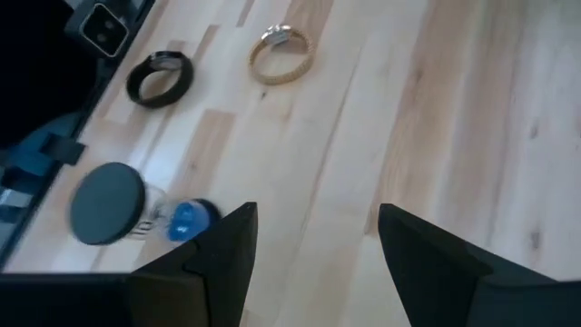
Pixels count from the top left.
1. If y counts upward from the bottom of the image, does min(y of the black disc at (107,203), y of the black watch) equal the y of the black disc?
yes
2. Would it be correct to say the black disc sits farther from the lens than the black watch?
no
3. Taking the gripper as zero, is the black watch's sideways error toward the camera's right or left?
left
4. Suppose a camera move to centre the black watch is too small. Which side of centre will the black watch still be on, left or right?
left
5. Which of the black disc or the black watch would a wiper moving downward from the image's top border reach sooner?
the black watch
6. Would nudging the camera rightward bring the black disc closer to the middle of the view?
no
